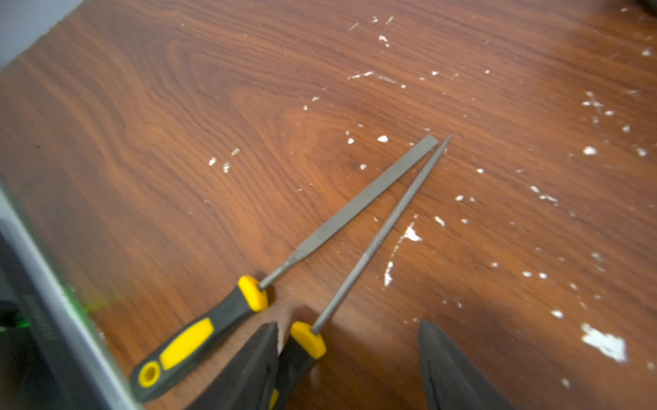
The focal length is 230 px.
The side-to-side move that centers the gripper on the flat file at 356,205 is one centimetre to the right.
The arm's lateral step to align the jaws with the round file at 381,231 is two centimetres to the right.
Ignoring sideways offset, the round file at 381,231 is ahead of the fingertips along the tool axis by four centimetres.
